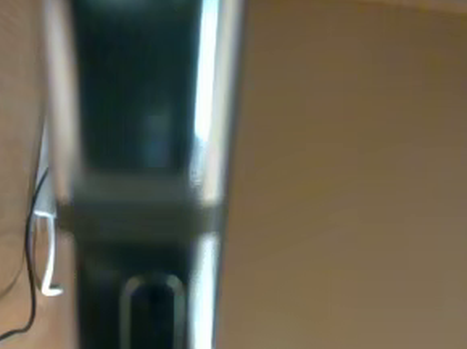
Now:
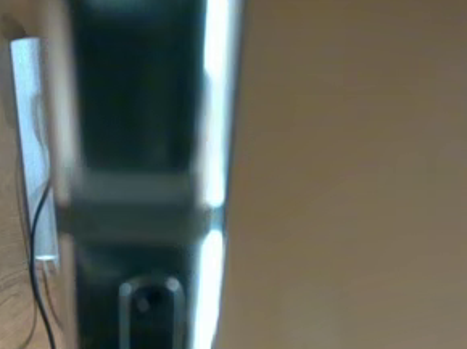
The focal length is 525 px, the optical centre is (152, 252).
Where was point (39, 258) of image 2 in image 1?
[37, 213]
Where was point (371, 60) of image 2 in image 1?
[375, 109]
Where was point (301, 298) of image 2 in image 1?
[257, 311]
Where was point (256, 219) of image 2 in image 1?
[234, 228]
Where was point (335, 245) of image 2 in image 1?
[300, 270]
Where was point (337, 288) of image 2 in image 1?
[291, 310]
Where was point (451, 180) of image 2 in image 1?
[417, 237]
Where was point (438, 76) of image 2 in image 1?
[430, 140]
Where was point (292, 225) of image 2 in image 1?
[265, 242]
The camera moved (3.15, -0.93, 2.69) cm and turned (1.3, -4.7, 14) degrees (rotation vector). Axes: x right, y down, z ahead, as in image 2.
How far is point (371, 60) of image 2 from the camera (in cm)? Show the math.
Match in image 1: (375, 109)
Lens distortion: small
Without the rotation = (375, 109) rotated by (-1.3, 4.7, -14) degrees = (384, 60)
Parallax in x = 384 - 371 = 13 px
Pixels from centre = 384 - 152 = 232 px
Depth = (focal length * move right - pixels from centre * move ahead) / parallax = (525 * 3.15 - 232 * 2.69) / 13 = (1653.75 - 624.08) / 13 = 1029.67 / 13 = 79.2 cm
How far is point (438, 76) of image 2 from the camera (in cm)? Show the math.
Match in image 1: (430, 140)
Lens distortion: small
Without the rotation = (430, 140) rotated by (-1.3, 4.7, -14) degrees = (449, 76)
Parallax in x = 449 - 438 = 11 px
Pixels from centre = 449 - 152 = 297 px
Depth = (focal length * move right - pixels from centre * move ahead) / parallax = (525 * 3.15 - 297 * 2.69) / 11 = (1653.75 - 798.93) / 11 = 854.82 / 11 = 77.7 cm
